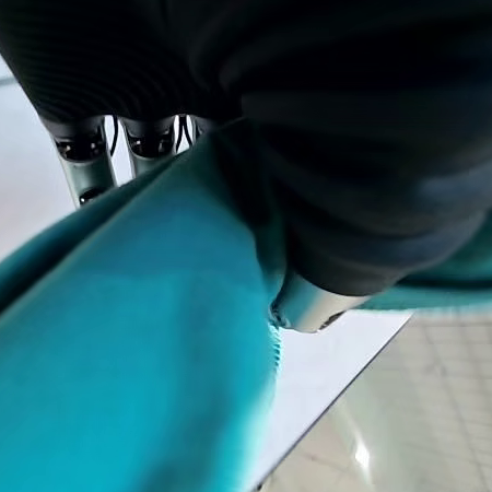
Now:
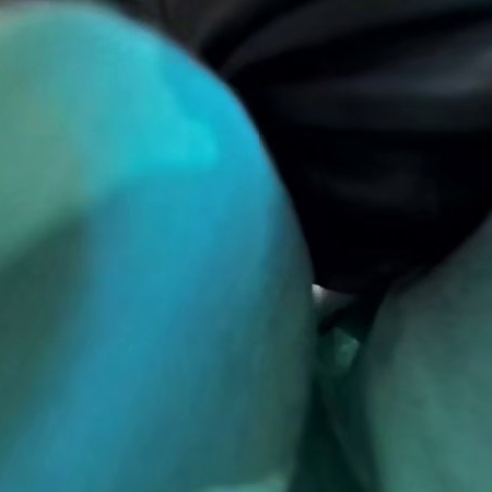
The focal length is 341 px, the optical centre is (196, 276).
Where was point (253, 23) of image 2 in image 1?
moved
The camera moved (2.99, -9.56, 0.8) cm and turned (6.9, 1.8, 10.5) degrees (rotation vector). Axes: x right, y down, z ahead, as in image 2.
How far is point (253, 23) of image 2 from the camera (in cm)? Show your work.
In image 1: it moved, so can't triangulate
Depth ≈ 6.0 cm
